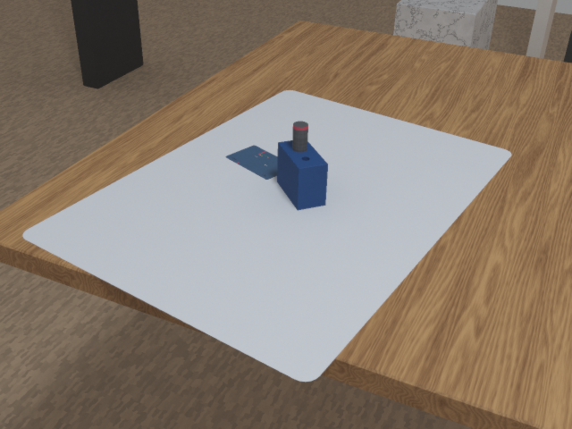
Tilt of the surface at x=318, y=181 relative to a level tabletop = 90 degrees
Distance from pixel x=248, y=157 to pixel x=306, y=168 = 16 centimetres
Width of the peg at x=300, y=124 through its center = 2 centimetres
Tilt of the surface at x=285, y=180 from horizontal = 90 degrees
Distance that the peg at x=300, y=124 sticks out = 3 centimetres
